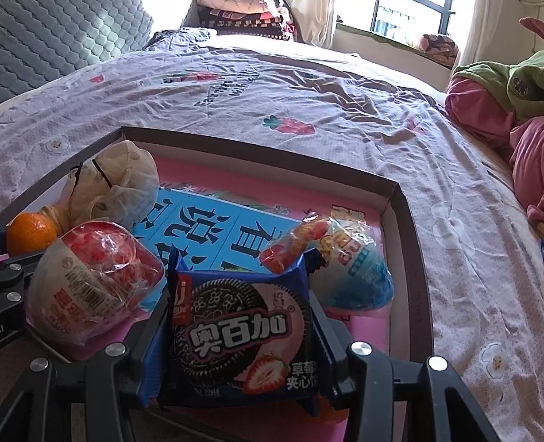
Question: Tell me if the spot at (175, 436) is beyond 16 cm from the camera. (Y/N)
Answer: N

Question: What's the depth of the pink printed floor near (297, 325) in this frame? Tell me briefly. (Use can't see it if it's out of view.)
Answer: can't see it

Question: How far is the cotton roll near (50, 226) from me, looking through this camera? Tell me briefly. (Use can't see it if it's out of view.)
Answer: can't see it

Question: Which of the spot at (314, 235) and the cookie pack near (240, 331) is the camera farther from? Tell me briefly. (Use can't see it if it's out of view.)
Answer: My answer is the spot at (314, 235).

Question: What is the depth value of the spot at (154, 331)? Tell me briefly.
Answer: Maybe 7.8 cm.

